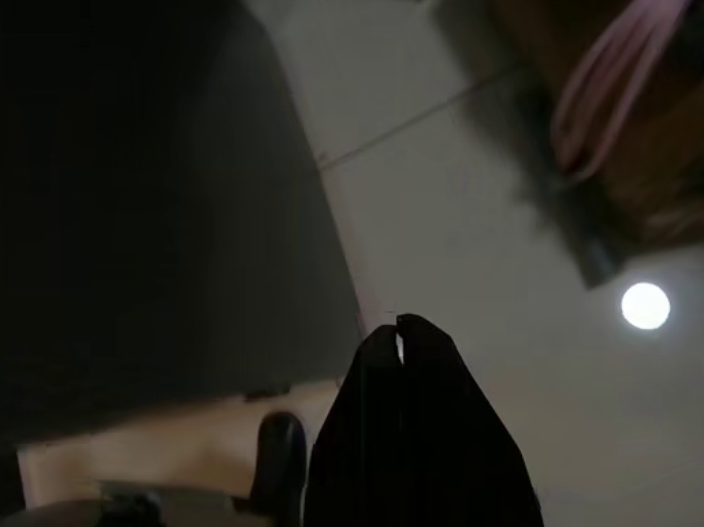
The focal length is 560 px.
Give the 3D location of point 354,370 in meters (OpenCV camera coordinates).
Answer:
(0.000, 0.016, 0.086)

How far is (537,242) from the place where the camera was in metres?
0.67

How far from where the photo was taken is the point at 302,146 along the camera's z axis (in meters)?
0.73

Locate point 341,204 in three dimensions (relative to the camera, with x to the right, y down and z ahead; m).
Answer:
(-0.015, -0.083, 0.771)

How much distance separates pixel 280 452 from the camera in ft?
2.28

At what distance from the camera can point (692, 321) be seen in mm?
610

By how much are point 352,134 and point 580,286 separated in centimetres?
36.7

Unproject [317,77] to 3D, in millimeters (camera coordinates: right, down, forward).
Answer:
(-51, -282, 824)

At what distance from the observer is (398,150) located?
75.8cm

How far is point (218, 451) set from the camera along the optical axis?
774 millimetres

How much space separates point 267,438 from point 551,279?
1.318ft

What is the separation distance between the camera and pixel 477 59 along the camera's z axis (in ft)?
2.44

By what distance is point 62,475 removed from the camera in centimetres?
84.1

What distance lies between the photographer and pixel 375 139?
2.541ft

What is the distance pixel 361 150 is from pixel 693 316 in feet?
1.49

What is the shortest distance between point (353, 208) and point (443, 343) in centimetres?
67.7

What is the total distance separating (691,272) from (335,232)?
415 mm
